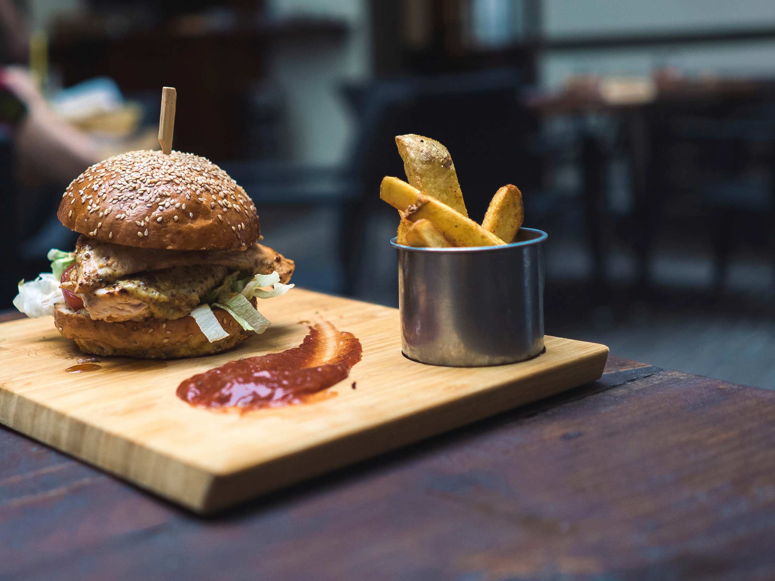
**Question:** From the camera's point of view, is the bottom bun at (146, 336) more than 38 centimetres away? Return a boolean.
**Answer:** True

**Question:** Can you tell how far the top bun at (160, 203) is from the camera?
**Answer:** The camera is 68.7 centimetres from the top bun at (160, 203).

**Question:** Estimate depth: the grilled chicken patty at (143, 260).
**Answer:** I'd estimate 69.8 centimetres.

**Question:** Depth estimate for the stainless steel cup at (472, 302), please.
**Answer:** It's roughly 62.5 centimetres from the lens.

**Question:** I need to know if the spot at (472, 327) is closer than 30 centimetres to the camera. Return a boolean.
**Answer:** False

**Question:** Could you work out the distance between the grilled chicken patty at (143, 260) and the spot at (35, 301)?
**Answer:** Straight line: 8.2 centimetres.

